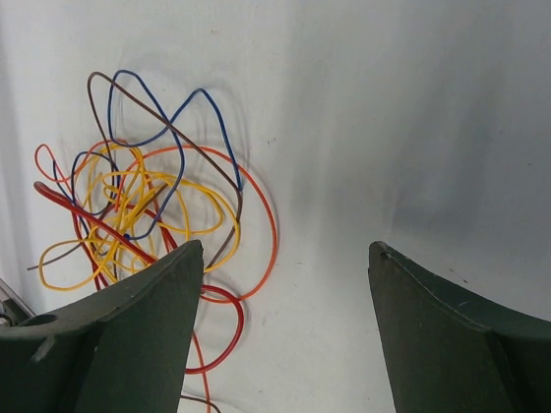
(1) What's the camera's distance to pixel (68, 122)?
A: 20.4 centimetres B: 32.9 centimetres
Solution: B
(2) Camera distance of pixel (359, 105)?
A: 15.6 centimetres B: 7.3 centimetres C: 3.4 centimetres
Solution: A
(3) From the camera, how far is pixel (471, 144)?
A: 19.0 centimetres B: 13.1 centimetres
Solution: B
